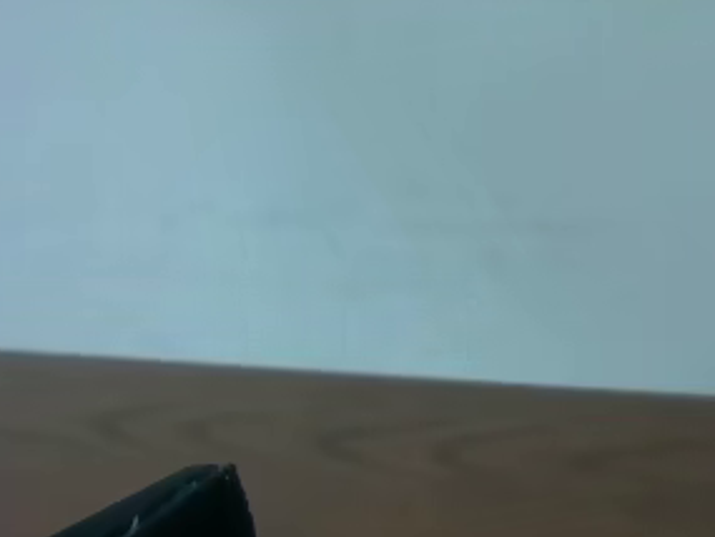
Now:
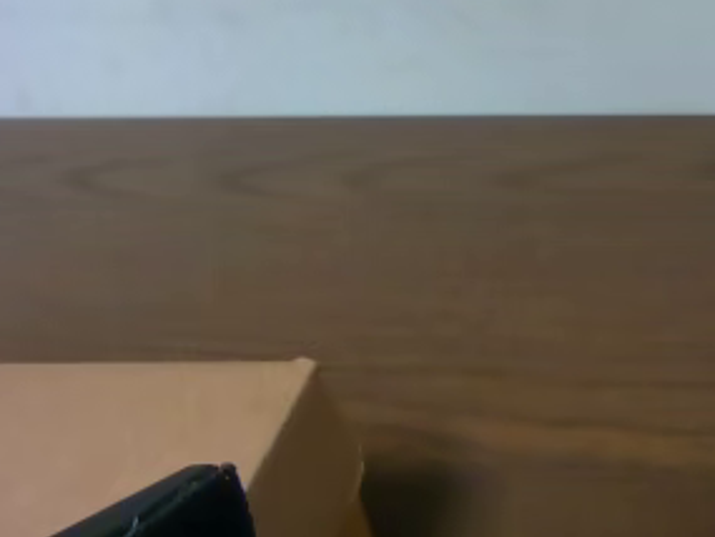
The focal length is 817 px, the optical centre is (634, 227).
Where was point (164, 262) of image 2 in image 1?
[271, 529]
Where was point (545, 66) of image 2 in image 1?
[621, 348]
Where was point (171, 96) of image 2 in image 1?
[287, 350]
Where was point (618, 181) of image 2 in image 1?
[684, 471]
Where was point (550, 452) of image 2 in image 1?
out of view
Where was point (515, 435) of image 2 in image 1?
out of view
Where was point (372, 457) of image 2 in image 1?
out of view
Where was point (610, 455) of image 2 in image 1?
out of view
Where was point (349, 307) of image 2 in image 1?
out of view
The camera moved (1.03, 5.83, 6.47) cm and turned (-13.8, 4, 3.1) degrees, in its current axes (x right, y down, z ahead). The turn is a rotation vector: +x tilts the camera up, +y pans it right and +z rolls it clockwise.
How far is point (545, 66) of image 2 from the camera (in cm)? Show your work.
In image 1: (621, 348)
Lens distortion: small
With the camera's turn undone = (621, 348) rotated by (13.8, -4, -3.1) degrees = (565, 152)
Shift in y = 152 − 66 = 86 px
Pixels from centre = 152 − 227 = -75 px
Depth = (focal length × move down − pixels from centre × move ahead) ÷ shift = (817 × 5.83 − (-75) × 6.47) ÷ 86 = (4763.11 − (-485.25)) ÷ 86 = 5248.36 ÷ 86 = 61.0 cm
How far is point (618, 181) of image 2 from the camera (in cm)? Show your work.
In image 1: (684, 471)
Lens distortion: small
With the camera's turn undone = (684, 471) rotated by (13.8, -4, -3.1) degrees = (633, 266)
Shift in y = 266 − 181 = 85 px
Pixels from centre = 266 − 227 = 39 px
Depth = (focal length × move down − pixels from centre × move ahead) ÷ shift = (817 × 5.83 − 39 × 6.47) ÷ 85 = (4763.11 − 252.33) ÷ 85 = 4510.78 ÷ 85 = 53.1 cm
